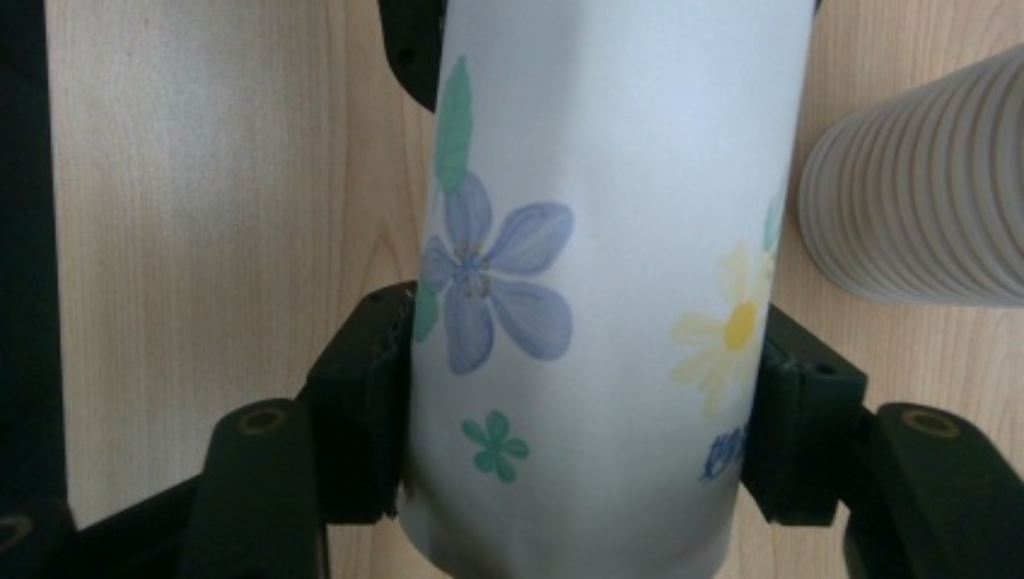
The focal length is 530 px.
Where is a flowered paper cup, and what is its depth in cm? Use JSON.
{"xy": [617, 102], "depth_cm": 5.5}
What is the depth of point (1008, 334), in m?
0.202
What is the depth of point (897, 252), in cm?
15.3
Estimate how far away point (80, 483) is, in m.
0.164
